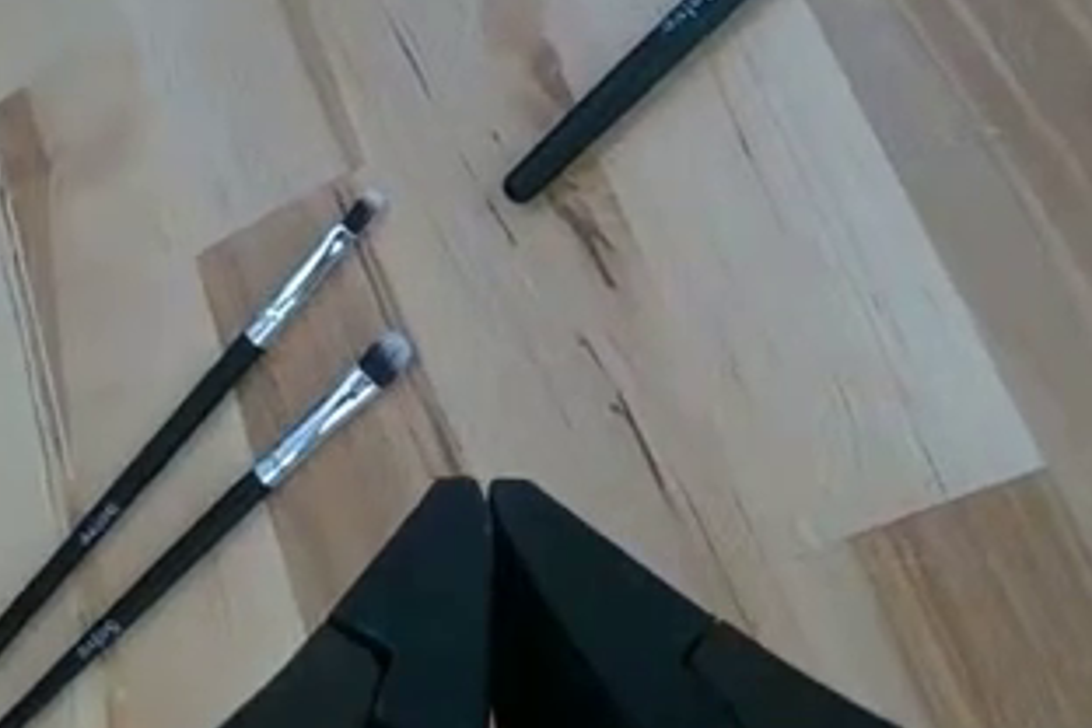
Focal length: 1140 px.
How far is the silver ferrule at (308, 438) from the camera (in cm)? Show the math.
Real size ≈ 3.0 cm
Endpoints: (265, 482), (369, 378)
Apparent size = √((369 - 265)² + (482 - 378)²) = 147 px
Depth = focal length · real size / apparent size = 1140 · 3.0 / 147 = 23.3 cm
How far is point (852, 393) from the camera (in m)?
0.186
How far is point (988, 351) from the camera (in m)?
0.179
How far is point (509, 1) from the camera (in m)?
0.225
